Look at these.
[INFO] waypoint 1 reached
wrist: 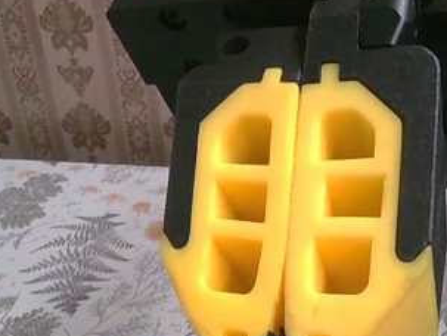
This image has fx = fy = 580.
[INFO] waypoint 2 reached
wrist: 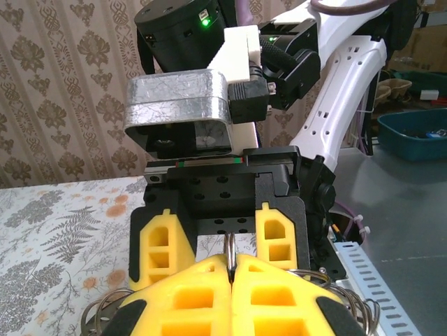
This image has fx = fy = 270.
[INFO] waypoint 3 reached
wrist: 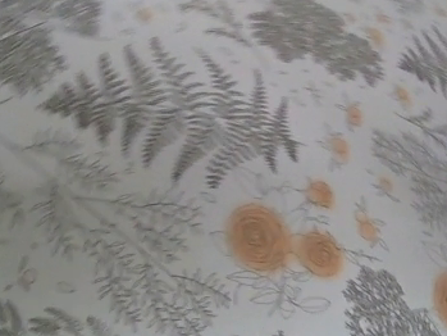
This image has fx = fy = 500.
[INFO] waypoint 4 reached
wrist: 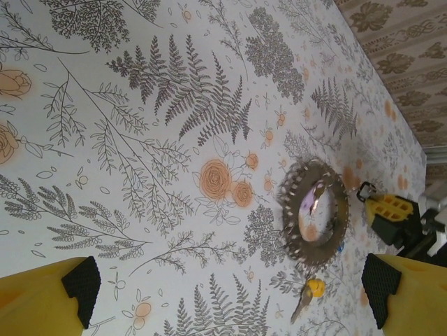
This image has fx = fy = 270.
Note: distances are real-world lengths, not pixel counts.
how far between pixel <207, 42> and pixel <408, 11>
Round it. 0.44 m
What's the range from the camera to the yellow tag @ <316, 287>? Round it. 0.38 m
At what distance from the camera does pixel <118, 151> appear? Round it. 0.21 m
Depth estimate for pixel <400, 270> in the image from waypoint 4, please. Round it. 0.08 m
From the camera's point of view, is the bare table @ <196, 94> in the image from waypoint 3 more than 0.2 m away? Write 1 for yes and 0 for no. 1
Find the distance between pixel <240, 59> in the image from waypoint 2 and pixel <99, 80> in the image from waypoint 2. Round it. 0.60 m
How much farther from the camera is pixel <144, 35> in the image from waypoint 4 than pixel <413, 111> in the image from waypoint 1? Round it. 0.13 m
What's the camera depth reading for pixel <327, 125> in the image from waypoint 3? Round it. 0.35 m
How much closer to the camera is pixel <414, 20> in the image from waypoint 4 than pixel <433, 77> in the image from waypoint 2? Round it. 0.69 m
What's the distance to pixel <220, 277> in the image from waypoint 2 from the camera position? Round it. 0.07 m
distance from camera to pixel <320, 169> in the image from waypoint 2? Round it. 0.37 m
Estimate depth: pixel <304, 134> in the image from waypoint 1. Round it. 0.11 m
